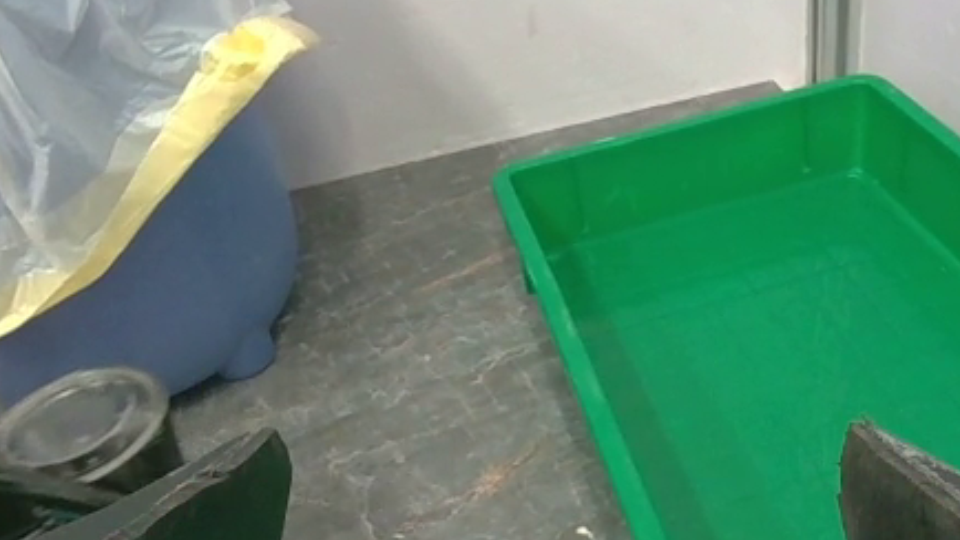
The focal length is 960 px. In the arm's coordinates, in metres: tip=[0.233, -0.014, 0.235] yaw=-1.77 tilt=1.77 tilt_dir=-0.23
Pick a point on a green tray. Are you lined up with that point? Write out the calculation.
Green tray: pixel (804, 275)
Where the gripper would land if lowered straight down: below the image
Offset right in the image ≈ 0.101 m
Offset up in the image ≈ 0.335 m
Image right, in the arm's axes = (cos(yaw), sin(yaw)) = (cos(-1.77), sin(-1.77)) = (-0.198, -0.980)
Image up, in the arm's axes = (-sin(yaw), cos(yaw)) = (0.980, -0.198)
Move = offset right × image right + offset up × image up = 0.101 × (-0.198, -0.980) + 0.335 × (0.980, -0.198) = (0.308, -0.165) m
Goal = tip + move = (0.233, -0.014) + (0.308, -0.165) = (0.541, -0.179) m
Length of the move = √(0.308² + (-0.165)²) = 0.349 m
Lined up (within 0.02 m)? 0.349 ≥ 0.02, so no
